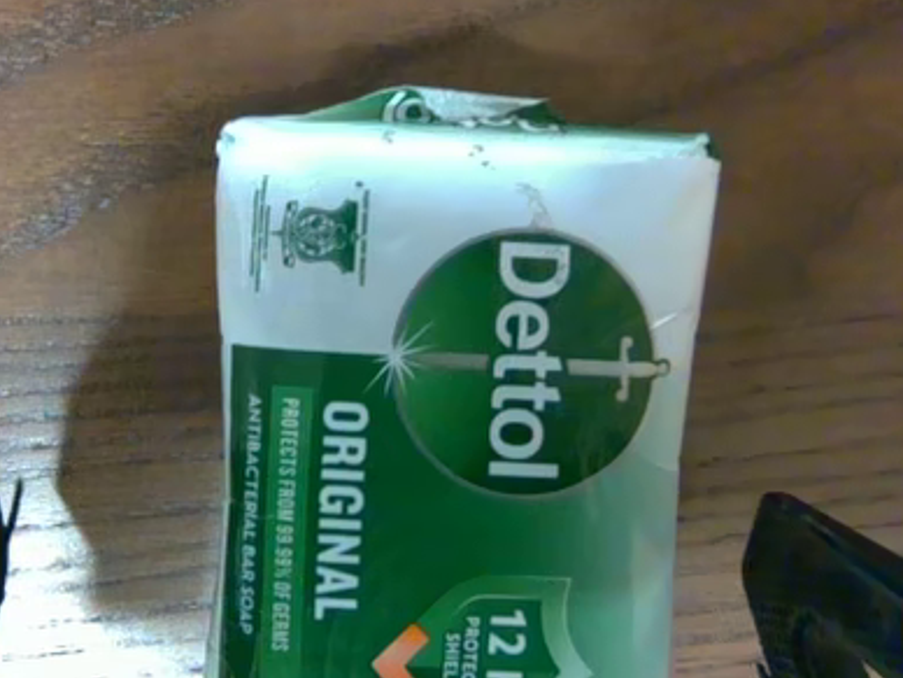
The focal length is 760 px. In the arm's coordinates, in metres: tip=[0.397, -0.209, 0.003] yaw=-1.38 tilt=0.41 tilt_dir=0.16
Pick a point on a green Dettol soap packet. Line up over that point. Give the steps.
Green Dettol soap packet: pixel (464, 394)
Spot straight below the gripper: (371, 551)
Error right in the image ~ 0.009 m
Error up in the image ~ 0.023 m
Image right, in the arm's axes = (cos(yaw), sin(yaw)) = (cos(-1.38), sin(-1.38)) = (0.190, -0.982)
Image up, in the arm's axes = (-sin(yaw), cos(yaw)) = (0.982, 0.190)
Move = error right * image right + error up * image up = 0.009 * (0.190, -0.982) + 0.023 * (0.982, 0.190) = (0.024, -0.004) m
New position = tip + move = (0.397, -0.209) + (0.024, -0.004) = (0.421, -0.213) m
Distance to move = sqrt(0.024**2 + (-0.004)**2) = 0.024 m
Lined up before the move (within 0.02 m)? 0.024 >= 0.02, so no
